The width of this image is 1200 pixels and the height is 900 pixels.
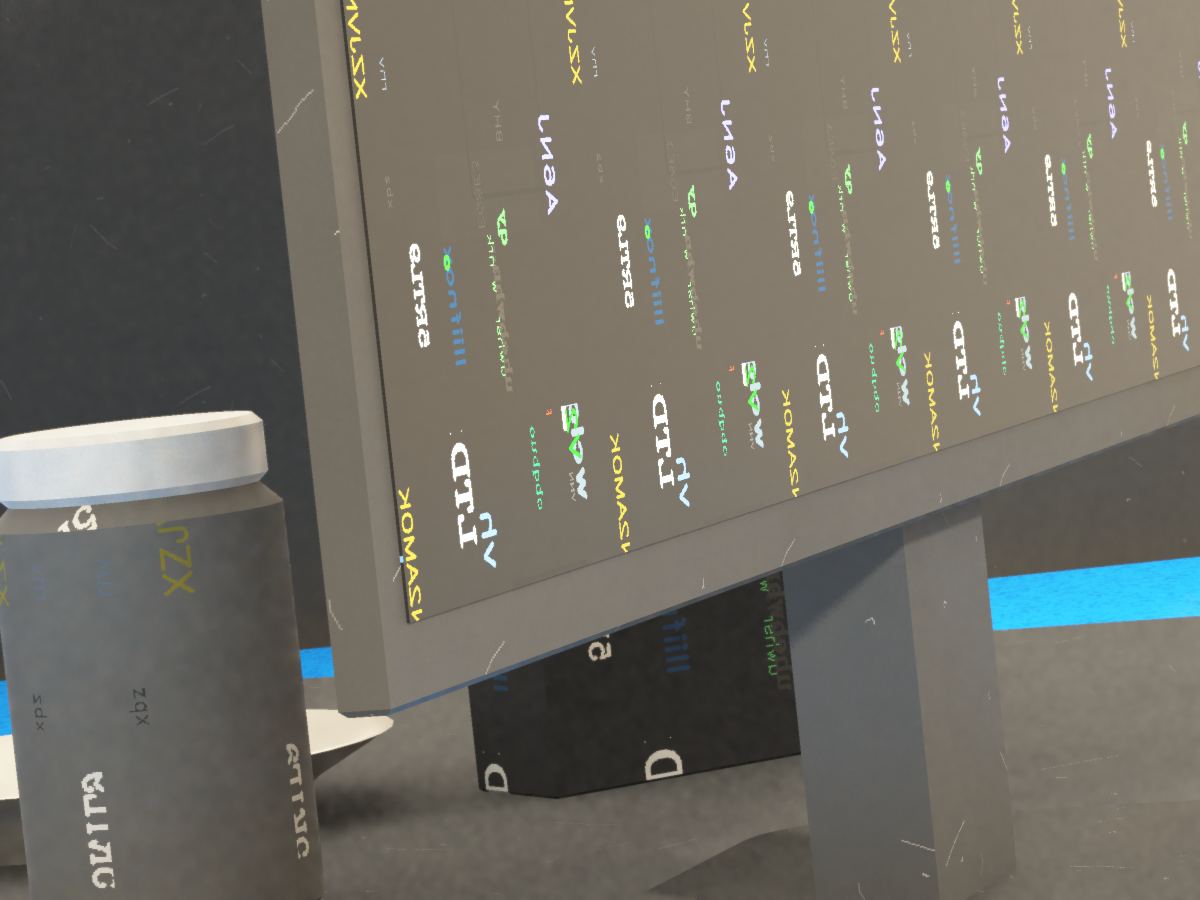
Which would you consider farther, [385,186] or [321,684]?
[321,684]

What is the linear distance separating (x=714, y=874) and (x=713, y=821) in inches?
6.21

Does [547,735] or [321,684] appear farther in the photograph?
[321,684]

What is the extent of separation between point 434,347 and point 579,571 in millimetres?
63

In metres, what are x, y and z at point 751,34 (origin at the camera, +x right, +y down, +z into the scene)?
(0.026, -0.072, 0.877)

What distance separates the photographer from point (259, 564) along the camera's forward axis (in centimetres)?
110.1

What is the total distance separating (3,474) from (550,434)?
35.5 centimetres

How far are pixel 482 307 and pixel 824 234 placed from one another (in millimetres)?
170

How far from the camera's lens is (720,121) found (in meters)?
0.86

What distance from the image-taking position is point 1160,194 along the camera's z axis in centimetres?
114.3

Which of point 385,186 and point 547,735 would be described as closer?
point 385,186

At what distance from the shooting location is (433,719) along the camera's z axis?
59.46 inches

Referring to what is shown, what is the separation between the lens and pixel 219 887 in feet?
3.58

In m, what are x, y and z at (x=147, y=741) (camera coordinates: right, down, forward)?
(-0.097, 0.063, 1.088)

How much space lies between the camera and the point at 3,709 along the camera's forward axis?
170.5 cm

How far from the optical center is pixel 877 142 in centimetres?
94.2

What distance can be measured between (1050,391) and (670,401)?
0.767 feet

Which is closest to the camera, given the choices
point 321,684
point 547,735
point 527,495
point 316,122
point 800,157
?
point 316,122

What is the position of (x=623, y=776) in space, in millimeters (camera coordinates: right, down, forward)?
(6, 84, 1301)

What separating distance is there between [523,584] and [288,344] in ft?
3.62

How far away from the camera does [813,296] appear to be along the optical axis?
2.947 feet

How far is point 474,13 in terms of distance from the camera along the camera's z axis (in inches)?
29.72

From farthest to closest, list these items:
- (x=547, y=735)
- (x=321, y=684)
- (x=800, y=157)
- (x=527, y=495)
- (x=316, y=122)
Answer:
(x=321, y=684) → (x=547, y=735) → (x=800, y=157) → (x=527, y=495) → (x=316, y=122)
